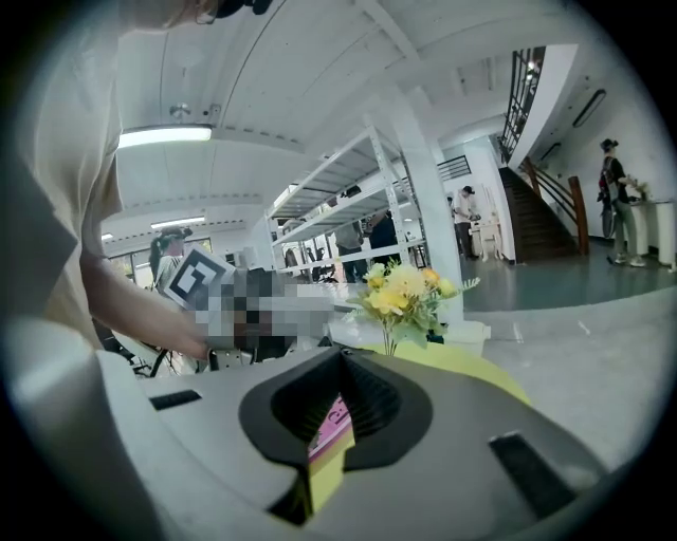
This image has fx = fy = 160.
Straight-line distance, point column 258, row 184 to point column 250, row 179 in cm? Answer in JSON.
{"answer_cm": 31}
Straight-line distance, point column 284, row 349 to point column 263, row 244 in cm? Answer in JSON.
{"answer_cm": 602}
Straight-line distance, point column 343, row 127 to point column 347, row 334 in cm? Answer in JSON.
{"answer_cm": 254}
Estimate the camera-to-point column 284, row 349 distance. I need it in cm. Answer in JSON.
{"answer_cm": 20}
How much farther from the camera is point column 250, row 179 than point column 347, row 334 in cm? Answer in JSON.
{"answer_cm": 100}
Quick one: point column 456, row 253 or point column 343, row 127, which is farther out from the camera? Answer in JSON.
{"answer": "point column 343, row 127"}
